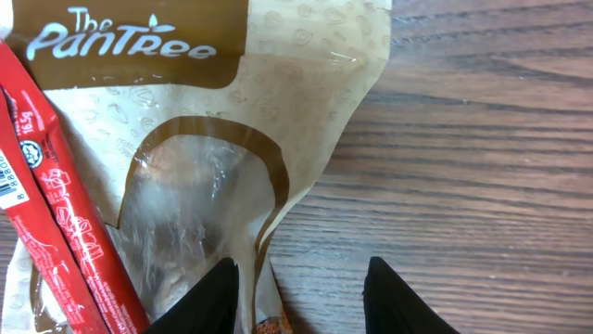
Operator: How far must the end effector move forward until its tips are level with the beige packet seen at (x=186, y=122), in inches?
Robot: 0.5 inches
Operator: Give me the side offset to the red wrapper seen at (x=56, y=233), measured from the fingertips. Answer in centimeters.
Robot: 7.4 centimeters left
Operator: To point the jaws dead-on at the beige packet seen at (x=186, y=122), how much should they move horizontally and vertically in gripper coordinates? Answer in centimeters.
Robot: 3.1 centimeters left, then 4.6 centimeters up
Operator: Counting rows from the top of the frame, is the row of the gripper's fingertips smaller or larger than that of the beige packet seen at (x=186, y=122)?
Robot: larger
